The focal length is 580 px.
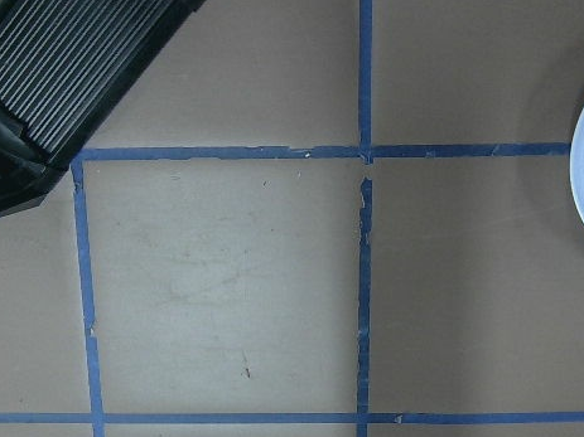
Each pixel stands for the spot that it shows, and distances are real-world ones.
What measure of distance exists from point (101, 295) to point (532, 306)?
1.230 feet

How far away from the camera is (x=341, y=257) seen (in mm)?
499

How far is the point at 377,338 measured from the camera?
0.510 meters

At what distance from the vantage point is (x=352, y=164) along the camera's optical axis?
0.486 meters

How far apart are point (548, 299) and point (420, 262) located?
0.116 meters

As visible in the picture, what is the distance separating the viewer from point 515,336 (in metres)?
0.507

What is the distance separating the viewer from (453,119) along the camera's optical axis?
479 millimetres

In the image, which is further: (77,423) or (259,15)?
(77,423)

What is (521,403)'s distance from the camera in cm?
51.6

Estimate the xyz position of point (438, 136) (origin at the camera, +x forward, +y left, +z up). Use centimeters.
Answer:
(48.1, -11.9, 6.7)

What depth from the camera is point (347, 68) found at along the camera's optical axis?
18.69 inches

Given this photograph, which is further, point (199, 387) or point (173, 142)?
point (199, 387)

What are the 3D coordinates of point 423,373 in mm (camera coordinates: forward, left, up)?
(514, -117, -138)

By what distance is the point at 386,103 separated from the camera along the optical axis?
47.8 centimetres

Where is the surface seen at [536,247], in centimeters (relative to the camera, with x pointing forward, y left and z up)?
(49.4, -20.7, -2.5)

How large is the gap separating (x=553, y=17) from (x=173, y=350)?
418 mm

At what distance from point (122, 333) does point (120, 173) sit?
0.463 feet

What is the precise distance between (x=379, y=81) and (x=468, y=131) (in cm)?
8.4

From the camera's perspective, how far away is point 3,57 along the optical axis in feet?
1.538

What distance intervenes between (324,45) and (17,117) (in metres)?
0.253

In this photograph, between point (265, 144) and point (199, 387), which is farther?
point (199, 387)
